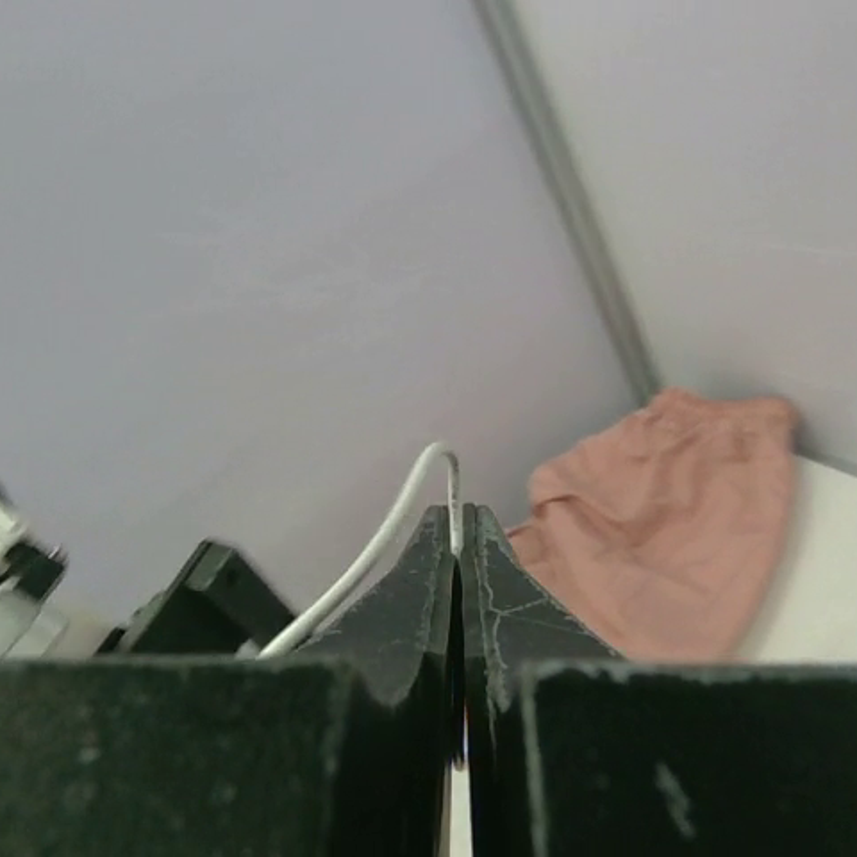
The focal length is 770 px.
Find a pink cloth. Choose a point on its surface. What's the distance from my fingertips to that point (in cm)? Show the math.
Where the fingertips would meet: at (457, 518), depth ≈ 15.0 cm
Pink cloth: at (650, 540), depth ≈ 78.7 cm
Forward = object depth - fingertip depth = 78.7 - 15.0 = 63.7 cm
Right of the fingertips ≈ 19.0 cm
Down from the fingertips ≈ 9.4 cm
Total distance = √(forward² + right² + down²) = √(63.7² + 19.0² + 9.4²) = 67.1 cm
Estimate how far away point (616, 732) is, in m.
0.032
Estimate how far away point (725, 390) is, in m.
0.882
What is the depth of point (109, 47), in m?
0.609
